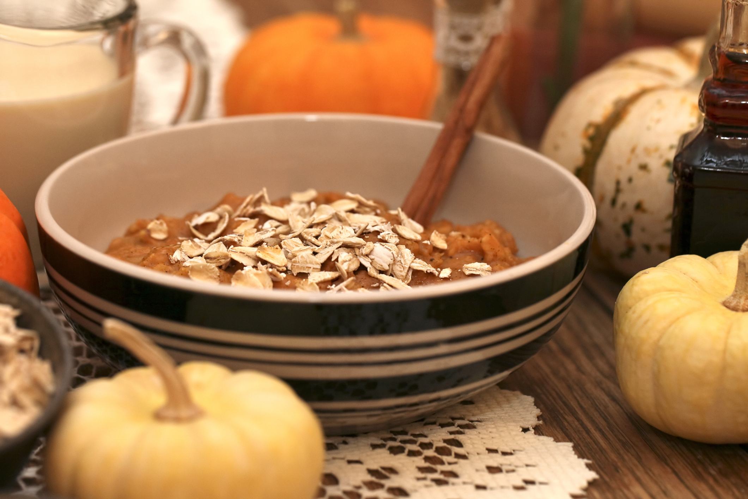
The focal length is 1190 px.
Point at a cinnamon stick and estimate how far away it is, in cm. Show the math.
Pixel: (455, 133)
Opposite edges: (413, 218), (503, 34)
Span in the image = √((503 - 413)² + (218 - 34)²) = 205 px
Real span ≈ 6.6 cm
Distance from the camera = focal length · real span / span in the image = 1190 · 6.6 / 205 = 38.3 cm
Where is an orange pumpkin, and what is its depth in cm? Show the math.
Pixel: (334, 67)
Opposite edges: (230, 70), (436, 64)
Span in the image = √((436 - 230)² + (70 - 64)²) = 206 px
Real span ≈ 9.2 cm
Distance from the camera = focal length · real span / span in the image = 1190 · 9.2 / 206 = 53.1 cm
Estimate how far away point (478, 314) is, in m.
0.29
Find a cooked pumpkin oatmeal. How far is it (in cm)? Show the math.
Pixel: (313, 245)
Opposite edges: (113, 242), (523, 260)
Span in the image = √((523 - 113)² + (260 - 242)²) = 410 px
Real span ≈ 11.8 cm
Distance from the camera = focal length · real span / span in the image = 1190 · 11.8 / 410 = 34.2 cm
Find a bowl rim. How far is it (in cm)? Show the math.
Pixel: (309, 297)
Opposite edges: (40, 216), (587, 234)
Span in the image = √((587 - 40)² + (234 - 216)²) = 547 px
Real span ≈ 13.5 cm
Distance from the camera = focal length · real span / span in the image = 1190 · 13.5 / 547 = 29.4 cm
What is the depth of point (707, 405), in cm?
30.2
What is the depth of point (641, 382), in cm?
31.2
